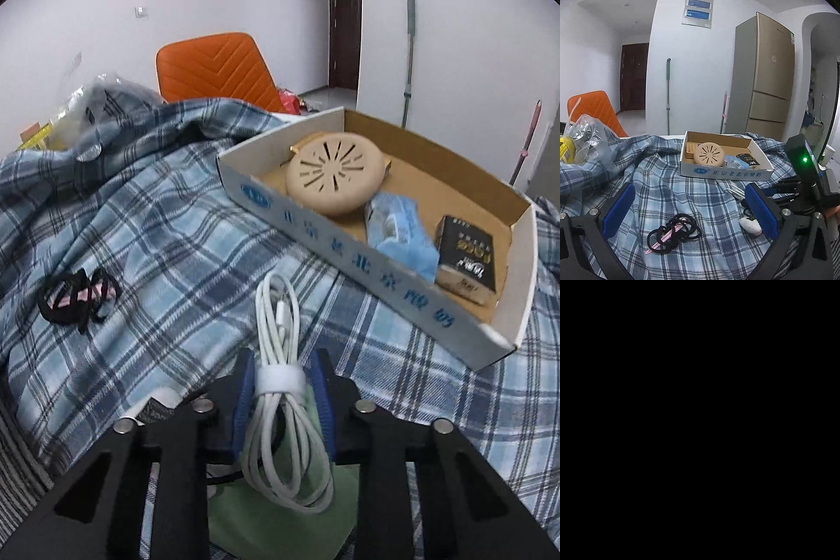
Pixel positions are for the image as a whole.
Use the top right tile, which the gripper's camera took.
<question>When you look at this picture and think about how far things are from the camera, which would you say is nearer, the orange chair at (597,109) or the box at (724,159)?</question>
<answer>the box</answer>
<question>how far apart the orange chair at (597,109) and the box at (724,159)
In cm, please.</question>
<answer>82.7 centimetres</answer>
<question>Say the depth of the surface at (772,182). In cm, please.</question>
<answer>31.2 centimetres</answer>
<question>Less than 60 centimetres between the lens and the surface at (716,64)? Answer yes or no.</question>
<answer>no</answer>
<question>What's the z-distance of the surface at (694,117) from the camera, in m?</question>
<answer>1.520 metres</answer>
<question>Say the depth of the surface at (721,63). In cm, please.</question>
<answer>131.6 centimetres</answer>
